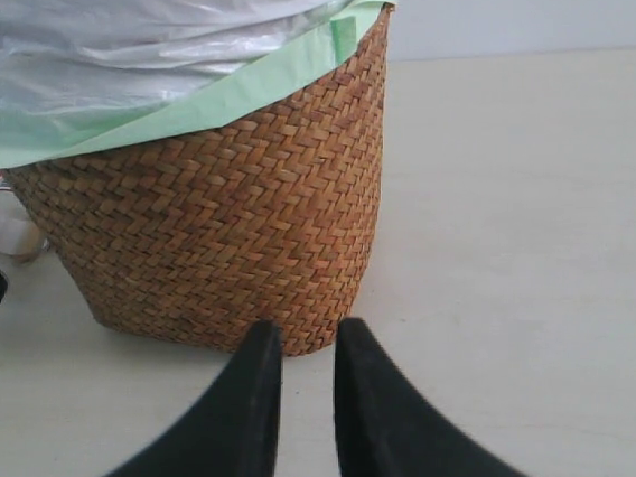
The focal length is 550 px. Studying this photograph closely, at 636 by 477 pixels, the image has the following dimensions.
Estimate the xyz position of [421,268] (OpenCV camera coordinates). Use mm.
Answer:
(69, 20, 368)

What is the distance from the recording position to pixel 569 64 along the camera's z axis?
0.563 m

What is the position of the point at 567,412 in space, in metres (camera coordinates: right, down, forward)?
(0.122, 0.085, 0.280)

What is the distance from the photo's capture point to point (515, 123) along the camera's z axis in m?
0.490

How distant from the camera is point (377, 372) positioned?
95 millimetres

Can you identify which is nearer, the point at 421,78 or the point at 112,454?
the point at 112,454

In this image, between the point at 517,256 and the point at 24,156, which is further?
the point at 517,256

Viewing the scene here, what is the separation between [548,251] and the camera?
0.368 metres

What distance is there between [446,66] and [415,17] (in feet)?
0.214

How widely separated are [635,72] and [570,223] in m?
0.250

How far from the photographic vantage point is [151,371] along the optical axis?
33.0cm

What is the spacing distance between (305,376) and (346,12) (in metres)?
0.195

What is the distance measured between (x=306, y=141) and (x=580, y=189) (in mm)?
261

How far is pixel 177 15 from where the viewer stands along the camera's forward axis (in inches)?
7.29

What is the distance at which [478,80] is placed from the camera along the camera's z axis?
565 millimetres

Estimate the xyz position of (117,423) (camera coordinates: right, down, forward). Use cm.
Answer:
(-10.8, 10.0, 30.4)

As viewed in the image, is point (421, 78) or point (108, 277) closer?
point (108, 277)

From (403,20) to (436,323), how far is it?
0.407 meters

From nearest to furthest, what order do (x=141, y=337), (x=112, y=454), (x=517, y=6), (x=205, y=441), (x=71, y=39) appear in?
1. (x=205, y=441)
2. (x=71, y=39)
3. (x=112, y=454)
4. (x=141, y=337)
5. (x=517, y=6)

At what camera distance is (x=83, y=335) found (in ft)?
1.180

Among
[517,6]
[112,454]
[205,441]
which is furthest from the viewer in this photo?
[517,6]

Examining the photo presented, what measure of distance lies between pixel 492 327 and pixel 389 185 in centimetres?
15.6

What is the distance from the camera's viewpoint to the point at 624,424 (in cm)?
27.2
